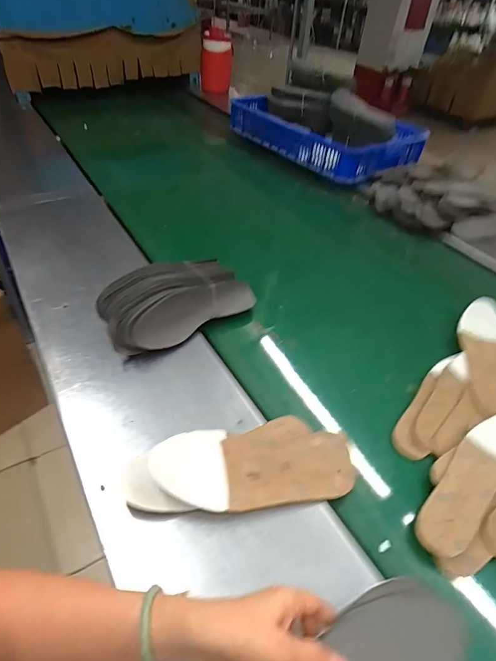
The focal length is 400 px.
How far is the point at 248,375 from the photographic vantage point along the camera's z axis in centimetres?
65.2

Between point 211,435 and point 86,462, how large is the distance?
0.168 m

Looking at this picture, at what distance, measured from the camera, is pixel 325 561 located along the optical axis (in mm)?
455

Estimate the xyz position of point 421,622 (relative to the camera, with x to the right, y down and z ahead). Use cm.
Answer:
(15.8, 26.7, 37.3)

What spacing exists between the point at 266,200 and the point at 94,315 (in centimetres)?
115.2

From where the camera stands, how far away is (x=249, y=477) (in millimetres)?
487

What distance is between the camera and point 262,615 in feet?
1.082

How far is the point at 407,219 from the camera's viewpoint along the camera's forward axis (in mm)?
1055

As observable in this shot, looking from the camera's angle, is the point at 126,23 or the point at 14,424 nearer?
the point at 14,424

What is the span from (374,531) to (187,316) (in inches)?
16.10

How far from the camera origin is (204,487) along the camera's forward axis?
46.8 centimetres

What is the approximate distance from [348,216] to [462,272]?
425 millimetres

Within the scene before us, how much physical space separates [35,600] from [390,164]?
4.438ft

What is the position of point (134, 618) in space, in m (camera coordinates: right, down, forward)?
(-0.093, 0.233, 0.325)

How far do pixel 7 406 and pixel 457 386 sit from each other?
126.7 centimetres

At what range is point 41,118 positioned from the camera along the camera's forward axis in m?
1.583

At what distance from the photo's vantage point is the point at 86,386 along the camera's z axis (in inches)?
23.51

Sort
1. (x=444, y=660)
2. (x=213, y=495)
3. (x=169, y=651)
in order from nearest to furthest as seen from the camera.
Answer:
(x=169, y=651)
(x=444, y=660)
(x=213, y=495)

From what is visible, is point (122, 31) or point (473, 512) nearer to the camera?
point (473, 512)

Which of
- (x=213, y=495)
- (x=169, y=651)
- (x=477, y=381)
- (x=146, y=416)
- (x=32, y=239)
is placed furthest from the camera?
(x=32, y=239)

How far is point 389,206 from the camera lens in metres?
1.087

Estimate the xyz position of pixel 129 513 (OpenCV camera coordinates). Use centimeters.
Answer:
(-14.0, 21.5, 46.9)

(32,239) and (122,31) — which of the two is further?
(122,31)
